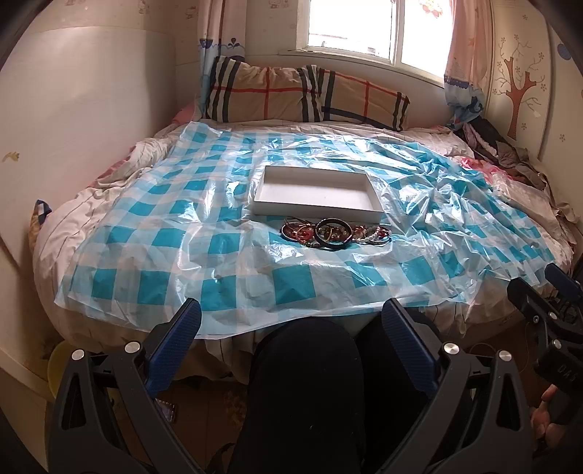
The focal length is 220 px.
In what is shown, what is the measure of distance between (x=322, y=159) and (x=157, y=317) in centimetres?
70.5

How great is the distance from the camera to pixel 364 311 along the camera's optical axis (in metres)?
0.275

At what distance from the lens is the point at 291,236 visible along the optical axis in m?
0.431

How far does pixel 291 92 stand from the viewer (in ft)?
3.317

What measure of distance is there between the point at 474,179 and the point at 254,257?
2.899 ft

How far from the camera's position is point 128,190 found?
1.585 feet

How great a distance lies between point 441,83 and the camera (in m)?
1.038

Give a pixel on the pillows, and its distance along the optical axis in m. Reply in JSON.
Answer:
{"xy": [302, 95], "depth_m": 1.026}

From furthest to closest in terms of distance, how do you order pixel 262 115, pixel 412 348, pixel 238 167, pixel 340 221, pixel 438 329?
pixel 262 115
pixel 238 167
pixel 340 221
pixel 438 329
pixel 412 348

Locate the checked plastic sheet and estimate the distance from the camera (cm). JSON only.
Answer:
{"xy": [182, 233], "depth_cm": 39.8}

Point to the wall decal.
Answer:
(517, 95)

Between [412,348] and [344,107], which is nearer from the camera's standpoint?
[412,348]

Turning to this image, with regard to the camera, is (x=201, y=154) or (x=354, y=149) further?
(x=354, y=149)

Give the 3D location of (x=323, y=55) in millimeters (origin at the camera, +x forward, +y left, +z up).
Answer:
(1008, -200, 1091)

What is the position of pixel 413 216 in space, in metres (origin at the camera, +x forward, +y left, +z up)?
(0.500, -0.307, 0.054)

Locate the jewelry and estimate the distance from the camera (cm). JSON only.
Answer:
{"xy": [335, 233], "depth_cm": 44.4}

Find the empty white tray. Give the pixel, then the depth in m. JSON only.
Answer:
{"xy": [317, 195], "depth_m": 0.564}

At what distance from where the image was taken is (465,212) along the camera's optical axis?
520 mm

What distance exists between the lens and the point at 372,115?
1.101 meters

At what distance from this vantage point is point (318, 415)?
6.38 inches

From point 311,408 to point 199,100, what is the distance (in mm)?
1336

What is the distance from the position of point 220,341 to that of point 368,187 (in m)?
0.520
